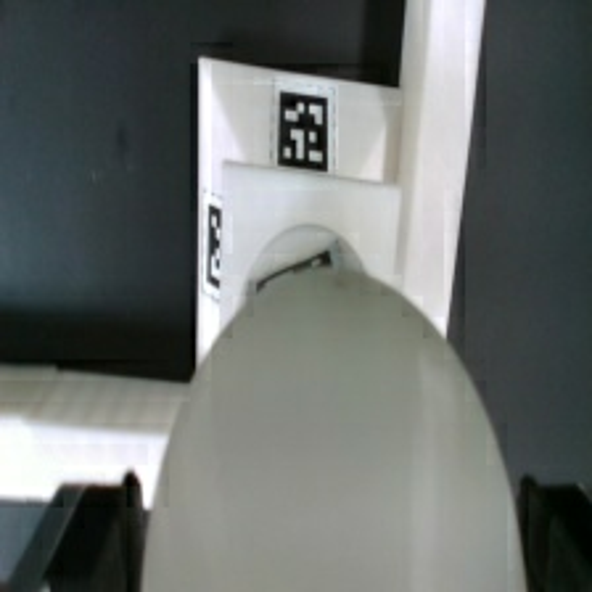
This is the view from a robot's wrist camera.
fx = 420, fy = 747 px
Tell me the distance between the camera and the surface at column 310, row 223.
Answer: 0.127m
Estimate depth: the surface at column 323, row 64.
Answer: 0.179m
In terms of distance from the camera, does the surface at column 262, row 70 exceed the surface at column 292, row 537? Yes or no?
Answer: yes
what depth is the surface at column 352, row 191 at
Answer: 0.127m
